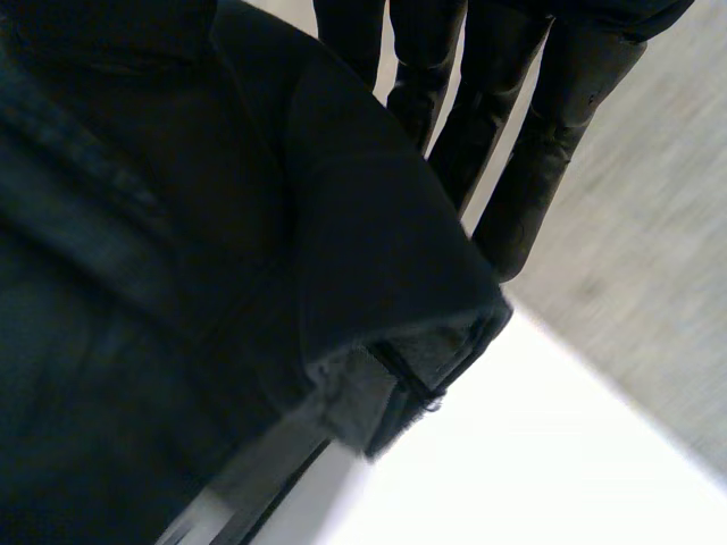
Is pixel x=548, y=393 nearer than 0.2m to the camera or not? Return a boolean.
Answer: False
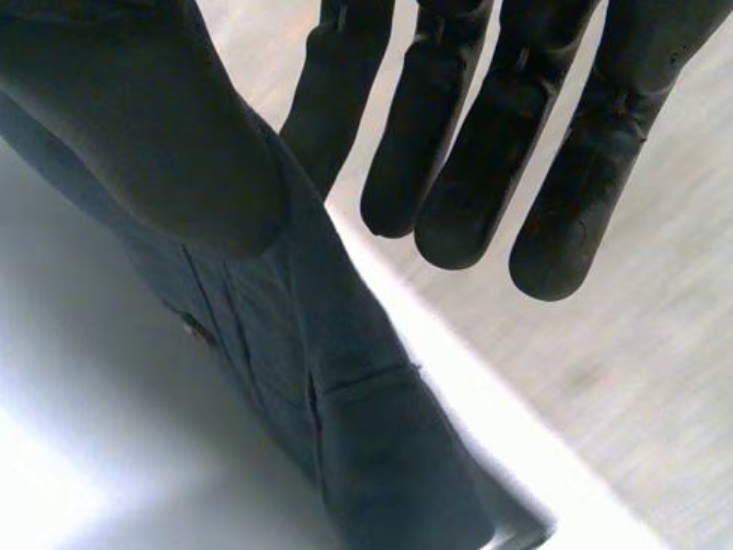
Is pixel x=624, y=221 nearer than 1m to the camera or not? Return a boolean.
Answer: True
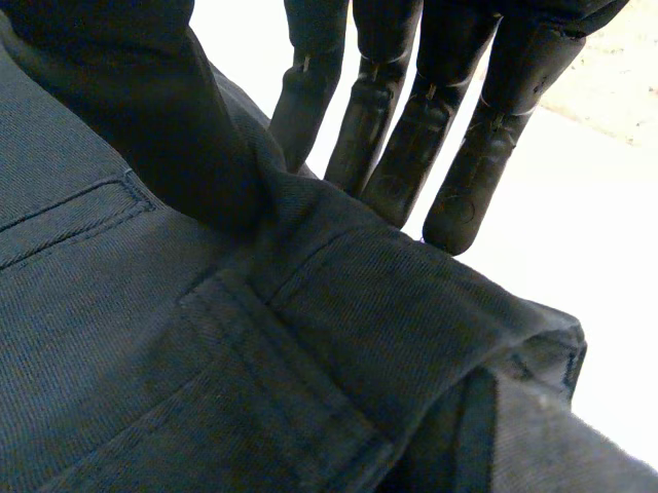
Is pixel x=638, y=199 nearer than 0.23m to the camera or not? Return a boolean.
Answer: False
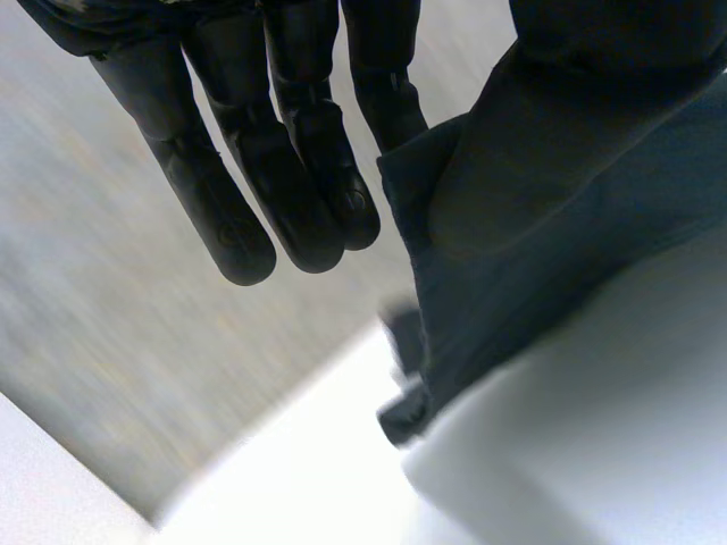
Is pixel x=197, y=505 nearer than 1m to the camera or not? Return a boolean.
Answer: True
